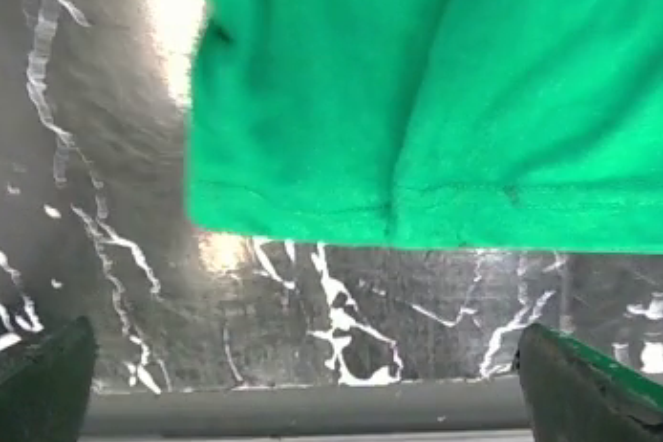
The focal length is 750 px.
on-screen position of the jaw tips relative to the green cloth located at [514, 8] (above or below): below
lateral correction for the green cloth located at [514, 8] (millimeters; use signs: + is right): 56
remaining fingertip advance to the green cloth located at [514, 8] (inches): 4.0
